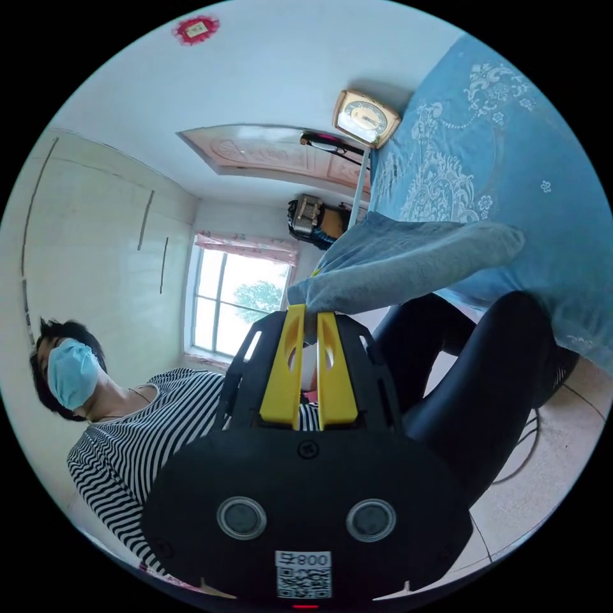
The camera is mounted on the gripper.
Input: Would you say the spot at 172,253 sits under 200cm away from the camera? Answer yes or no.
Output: no
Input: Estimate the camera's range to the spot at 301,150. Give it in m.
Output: 1.259m
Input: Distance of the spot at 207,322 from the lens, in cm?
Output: 344.1cm
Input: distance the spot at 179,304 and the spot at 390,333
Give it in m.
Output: 3.861m
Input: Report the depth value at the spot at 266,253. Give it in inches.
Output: 114.2in
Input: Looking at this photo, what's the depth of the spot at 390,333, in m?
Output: 0.405m
